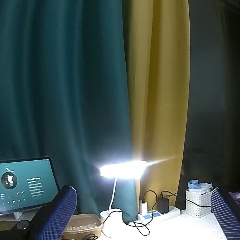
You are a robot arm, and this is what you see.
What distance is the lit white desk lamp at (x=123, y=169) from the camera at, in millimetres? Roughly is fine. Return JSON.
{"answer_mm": 515}
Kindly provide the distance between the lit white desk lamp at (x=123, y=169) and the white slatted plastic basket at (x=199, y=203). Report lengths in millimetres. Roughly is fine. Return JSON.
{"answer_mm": 393}
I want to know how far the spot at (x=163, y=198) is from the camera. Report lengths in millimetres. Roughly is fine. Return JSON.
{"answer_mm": 682}
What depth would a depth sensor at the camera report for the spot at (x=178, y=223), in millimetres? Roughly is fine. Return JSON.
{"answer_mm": 611}
